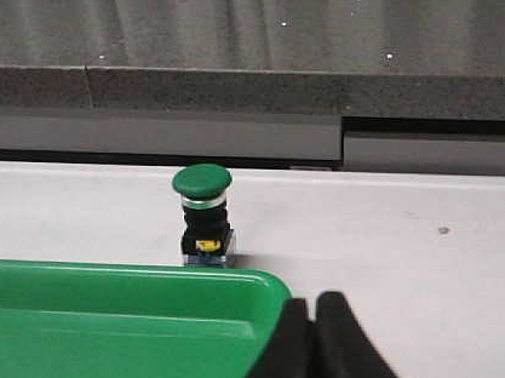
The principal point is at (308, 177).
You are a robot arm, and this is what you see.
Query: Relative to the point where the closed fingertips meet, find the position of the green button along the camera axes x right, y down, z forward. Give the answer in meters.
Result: (-0.071, -0.030, 0.269)
